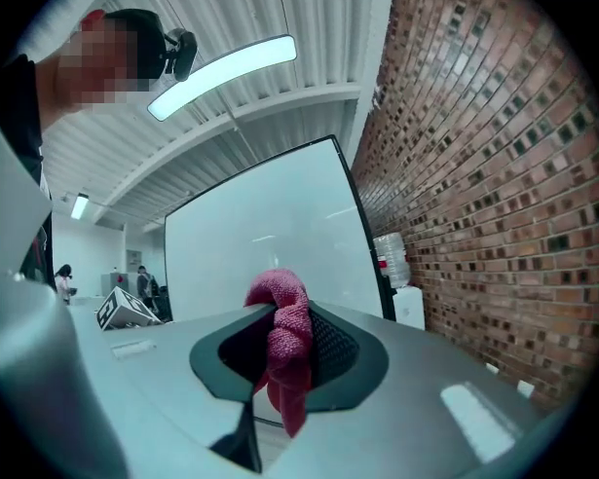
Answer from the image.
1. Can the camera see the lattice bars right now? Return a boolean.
False
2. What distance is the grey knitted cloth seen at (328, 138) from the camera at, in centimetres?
Not visible.
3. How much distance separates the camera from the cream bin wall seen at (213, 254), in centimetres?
No cream bin wall in this image.
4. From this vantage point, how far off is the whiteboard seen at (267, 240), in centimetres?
About 51.0 cm.
